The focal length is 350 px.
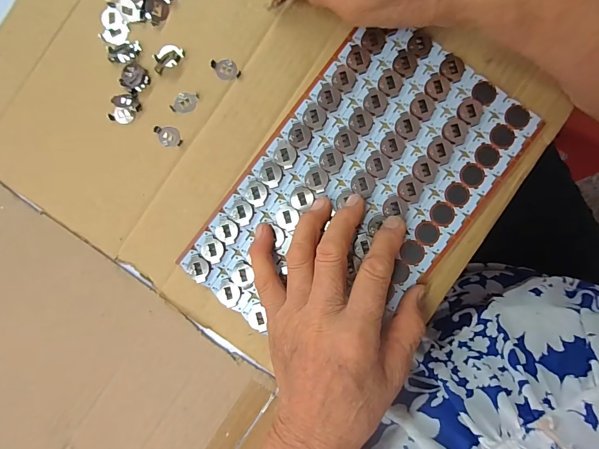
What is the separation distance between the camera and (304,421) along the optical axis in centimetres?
21.9

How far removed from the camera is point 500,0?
0.627ft

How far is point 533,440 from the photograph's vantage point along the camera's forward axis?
0.630 feet

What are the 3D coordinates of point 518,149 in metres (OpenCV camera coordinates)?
(0.162, -0.055, 0.247)

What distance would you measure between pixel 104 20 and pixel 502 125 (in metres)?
0.319

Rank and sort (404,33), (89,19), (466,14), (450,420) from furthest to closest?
(89,19) → (404,33) → (450,420) → (466,14)

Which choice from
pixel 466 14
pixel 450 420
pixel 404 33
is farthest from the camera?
pixel 404 33

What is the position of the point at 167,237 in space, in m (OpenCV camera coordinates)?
(-0.102, 0.011, 0.276)

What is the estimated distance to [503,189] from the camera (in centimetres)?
25.0

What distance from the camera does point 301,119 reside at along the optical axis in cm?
26.3

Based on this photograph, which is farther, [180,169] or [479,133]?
[180,169]

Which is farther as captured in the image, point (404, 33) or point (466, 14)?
point (404, 33)

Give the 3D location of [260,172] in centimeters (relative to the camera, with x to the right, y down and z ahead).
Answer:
(-2.9, -3.9, 26.5)

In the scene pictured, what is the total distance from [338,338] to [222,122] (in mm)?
183

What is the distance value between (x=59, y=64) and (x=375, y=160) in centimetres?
26.6

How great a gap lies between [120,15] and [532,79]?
322 millimetres

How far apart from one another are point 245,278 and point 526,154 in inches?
9.03

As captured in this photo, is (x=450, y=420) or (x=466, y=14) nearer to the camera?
(x=466, y=14)

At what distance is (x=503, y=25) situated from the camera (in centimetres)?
19.9

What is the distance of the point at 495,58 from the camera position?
253 mm

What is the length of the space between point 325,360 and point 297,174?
5.28 inches

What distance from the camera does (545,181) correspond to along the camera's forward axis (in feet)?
1.401

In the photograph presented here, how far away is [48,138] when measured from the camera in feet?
0.930
